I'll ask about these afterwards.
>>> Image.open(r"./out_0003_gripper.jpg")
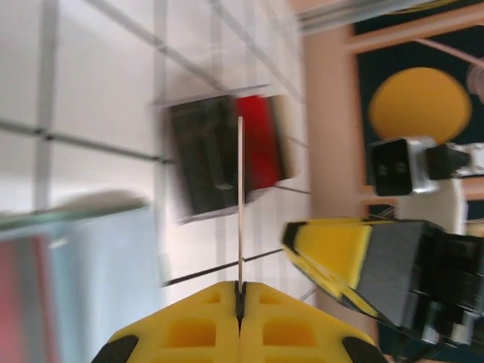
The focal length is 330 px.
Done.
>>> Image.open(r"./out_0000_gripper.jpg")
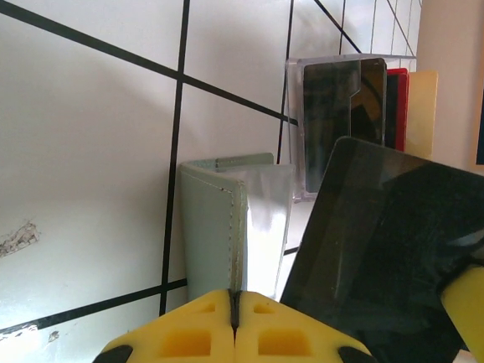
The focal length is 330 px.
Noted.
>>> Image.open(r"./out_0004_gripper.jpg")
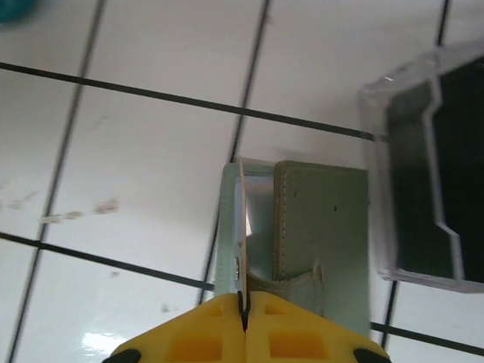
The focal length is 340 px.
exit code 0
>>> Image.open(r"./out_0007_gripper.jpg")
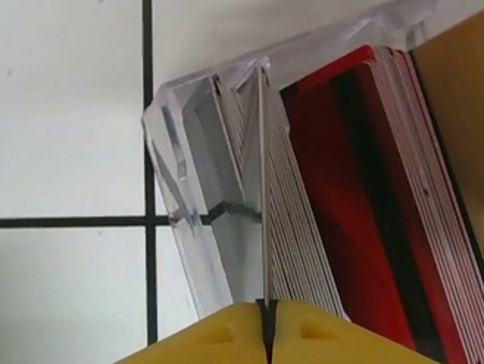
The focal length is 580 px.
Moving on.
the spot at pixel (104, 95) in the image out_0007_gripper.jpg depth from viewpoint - 22.0 centimetres
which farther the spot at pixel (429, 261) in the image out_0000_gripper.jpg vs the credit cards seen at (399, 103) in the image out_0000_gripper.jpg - The credit cards seen at (399, 103) in the image out_0000_gripper.jpg
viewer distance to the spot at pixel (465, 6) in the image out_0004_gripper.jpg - 19.3 centimetres
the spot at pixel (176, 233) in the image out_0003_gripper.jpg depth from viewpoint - 28.3 centimetres
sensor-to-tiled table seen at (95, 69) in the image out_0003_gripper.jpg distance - 21.6 centimetres
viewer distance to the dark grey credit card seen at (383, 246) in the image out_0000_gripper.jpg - 9.9 centimetres
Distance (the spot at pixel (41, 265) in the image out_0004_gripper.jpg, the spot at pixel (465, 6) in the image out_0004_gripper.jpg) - 28.4 centimetres
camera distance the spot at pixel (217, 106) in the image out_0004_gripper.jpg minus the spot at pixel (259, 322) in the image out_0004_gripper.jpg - 12.5 centimetres
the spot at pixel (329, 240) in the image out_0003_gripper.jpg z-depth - 18.7 centimetres
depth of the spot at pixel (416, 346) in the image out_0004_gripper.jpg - 17.8 centimetres
